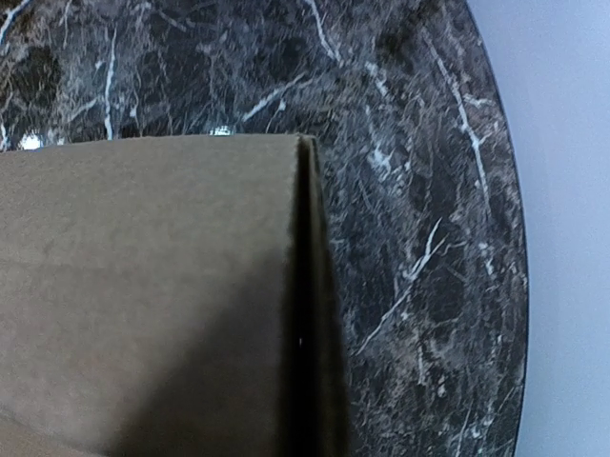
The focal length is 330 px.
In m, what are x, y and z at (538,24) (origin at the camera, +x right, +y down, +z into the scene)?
(0.374, -0.316, 0.336)

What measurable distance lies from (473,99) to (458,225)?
19.2 cm

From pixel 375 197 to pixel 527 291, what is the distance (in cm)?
28.5

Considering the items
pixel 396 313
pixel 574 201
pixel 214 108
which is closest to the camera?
pixel 214 108

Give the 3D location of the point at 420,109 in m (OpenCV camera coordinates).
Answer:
(0.148, -0.143, 0.350)

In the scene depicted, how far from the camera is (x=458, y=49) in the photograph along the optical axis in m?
0.40

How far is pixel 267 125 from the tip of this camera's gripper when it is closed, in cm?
24.7

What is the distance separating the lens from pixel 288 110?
0.979 ft

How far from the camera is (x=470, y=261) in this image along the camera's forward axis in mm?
342

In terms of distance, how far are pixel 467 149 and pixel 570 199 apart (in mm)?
169

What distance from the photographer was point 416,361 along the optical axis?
0.30 m

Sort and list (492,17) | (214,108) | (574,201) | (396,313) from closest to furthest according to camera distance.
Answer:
(214,108)
(396,313)
(574,201)
(492,17)

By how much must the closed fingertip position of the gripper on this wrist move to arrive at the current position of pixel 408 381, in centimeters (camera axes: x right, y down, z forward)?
(11.5, 10.5, 20.5)

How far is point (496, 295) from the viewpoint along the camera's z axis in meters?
0.35

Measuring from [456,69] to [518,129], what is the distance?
0.14 meters

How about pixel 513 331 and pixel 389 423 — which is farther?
pixel 513 331

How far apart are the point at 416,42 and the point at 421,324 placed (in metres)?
0.35

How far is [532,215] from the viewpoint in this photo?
0.39 meters

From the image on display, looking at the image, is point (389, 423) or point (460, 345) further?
point (460, 345)

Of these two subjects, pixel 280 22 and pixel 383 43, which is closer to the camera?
pixel 280 22

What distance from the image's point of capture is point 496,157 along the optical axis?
15.05 inches

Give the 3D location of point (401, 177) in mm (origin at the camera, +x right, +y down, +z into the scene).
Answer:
(110, -54, 326)

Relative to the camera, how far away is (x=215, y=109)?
0.28 meters

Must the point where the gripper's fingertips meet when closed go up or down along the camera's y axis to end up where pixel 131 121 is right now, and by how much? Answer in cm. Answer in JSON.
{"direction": "up", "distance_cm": 14.8}

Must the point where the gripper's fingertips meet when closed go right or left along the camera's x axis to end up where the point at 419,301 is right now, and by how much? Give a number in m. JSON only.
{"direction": "right", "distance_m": 0.127}

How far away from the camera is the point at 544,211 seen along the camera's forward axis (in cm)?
37.2
